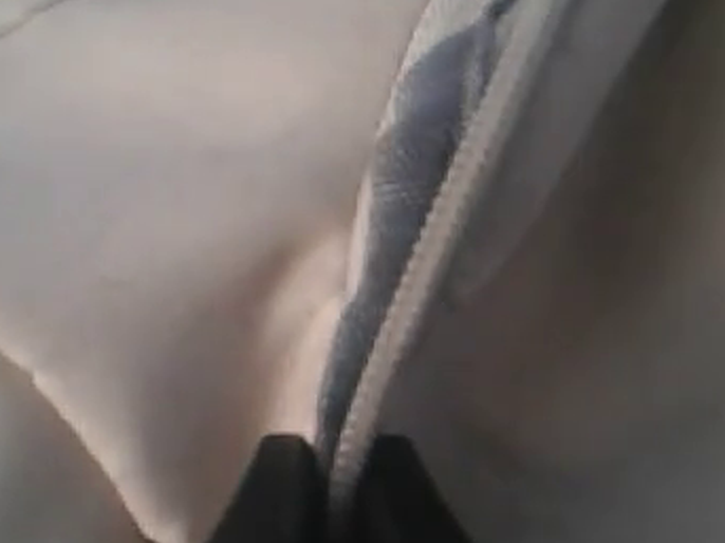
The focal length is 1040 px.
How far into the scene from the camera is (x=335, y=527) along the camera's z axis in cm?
10.4

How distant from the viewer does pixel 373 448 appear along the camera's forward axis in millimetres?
113

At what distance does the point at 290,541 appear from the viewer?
0.300 ft

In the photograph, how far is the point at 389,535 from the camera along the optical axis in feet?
0.305

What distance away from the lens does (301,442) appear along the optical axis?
4.46 inches

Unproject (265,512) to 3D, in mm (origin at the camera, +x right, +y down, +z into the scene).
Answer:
(-9, 22, 97)

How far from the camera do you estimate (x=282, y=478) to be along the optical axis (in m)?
0.103

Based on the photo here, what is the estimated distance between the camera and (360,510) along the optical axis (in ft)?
0.331

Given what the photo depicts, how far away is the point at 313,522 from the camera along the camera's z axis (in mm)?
98

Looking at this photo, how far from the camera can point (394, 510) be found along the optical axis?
0.097m

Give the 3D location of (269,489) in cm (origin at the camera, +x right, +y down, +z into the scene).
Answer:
(-0.9, 2.1, 10.1)
